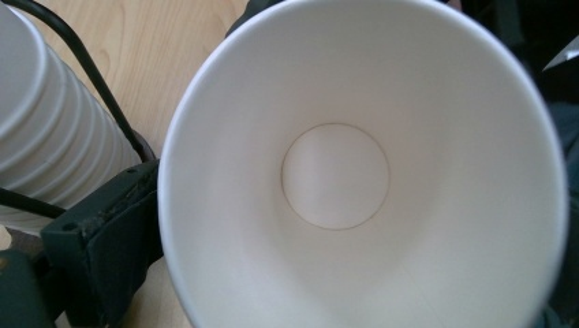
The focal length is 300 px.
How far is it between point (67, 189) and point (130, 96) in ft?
0.445

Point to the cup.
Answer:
(342, 178)

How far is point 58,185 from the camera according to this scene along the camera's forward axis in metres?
0.149

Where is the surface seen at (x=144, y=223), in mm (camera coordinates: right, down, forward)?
(-32, 13, 66)

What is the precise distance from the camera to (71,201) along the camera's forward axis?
16.4 centimetres

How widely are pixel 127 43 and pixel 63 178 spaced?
0.197 meters

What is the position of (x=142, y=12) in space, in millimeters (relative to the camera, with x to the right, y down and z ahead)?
(-155, -159, 310)

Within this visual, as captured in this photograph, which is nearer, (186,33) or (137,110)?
(137,110)

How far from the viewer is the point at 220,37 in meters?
0.303

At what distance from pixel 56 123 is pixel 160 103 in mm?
138

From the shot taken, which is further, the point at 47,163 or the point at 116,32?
the point at 116,32

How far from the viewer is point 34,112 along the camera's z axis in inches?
4.84

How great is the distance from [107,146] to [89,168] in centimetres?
1.8

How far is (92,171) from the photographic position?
166mm

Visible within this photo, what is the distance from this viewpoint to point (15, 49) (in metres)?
0.115

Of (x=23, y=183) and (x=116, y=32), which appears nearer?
(x=23, y=183)

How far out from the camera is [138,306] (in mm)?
200

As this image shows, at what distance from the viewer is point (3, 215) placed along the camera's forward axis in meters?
0.151
